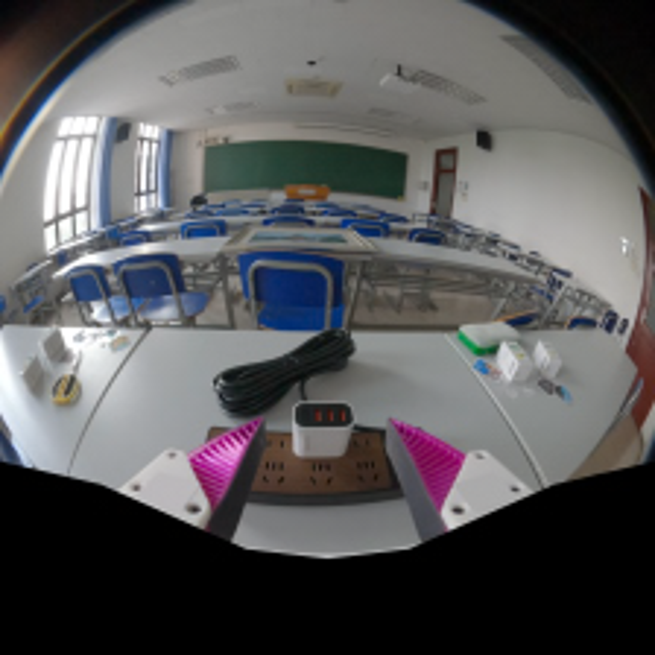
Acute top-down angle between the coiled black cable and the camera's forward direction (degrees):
47 degrees
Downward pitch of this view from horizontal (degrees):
31 degrees
